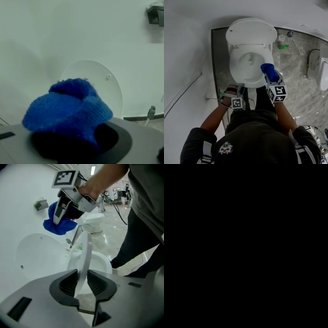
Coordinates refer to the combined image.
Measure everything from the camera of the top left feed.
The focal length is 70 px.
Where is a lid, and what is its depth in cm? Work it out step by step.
Pixel: (97, 82)
Opposite edges: (71, 64), (122, 100)
Span in pixels = sqrt((122 - 71)^2 + (100 - 64)^2) = 62 px
Real span: about 30.0 cm
Distance from the camera = focal length * real span / span in pixels = 70 * 30.0 / 62 = 33.9 cm
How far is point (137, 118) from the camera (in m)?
0.629
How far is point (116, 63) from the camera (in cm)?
50.8
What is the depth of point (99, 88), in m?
0.337
